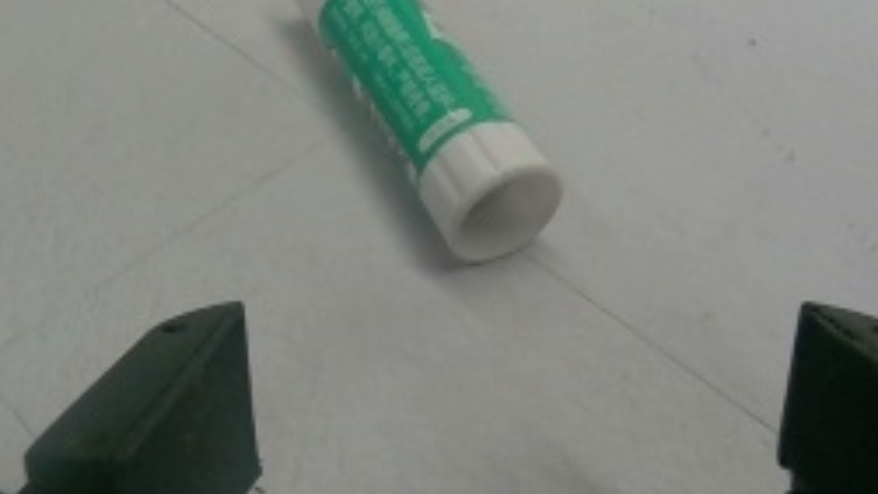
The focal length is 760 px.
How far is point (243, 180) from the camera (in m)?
0.171
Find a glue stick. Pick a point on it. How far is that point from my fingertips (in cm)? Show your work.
Where the fingertips would meet: pixel (510, 352), depth ≈ 11.2 cm
Glue stick: pixel (418, 82), depth ≈ 15.5 cm
Forward = object depth − fingertip depth = 15.5 − 11.2 = 4.3 cm
Right of the fingertips ≈ -1.5 cm
Down from the fingertips ≈ -5.2 cm
Total distance = √(forward² + right² + down²) = √(4.3² + (-1.5)² + (-5.2)²) = 6.9 cm
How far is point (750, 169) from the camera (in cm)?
18.4
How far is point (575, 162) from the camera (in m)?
0.181
